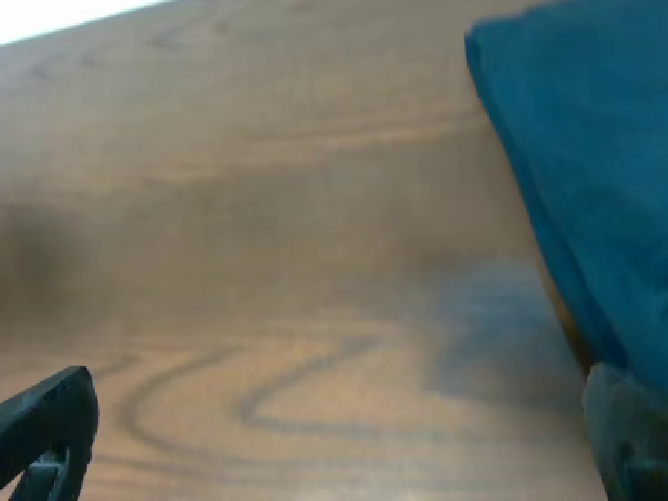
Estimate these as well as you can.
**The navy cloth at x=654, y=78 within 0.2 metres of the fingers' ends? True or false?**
False

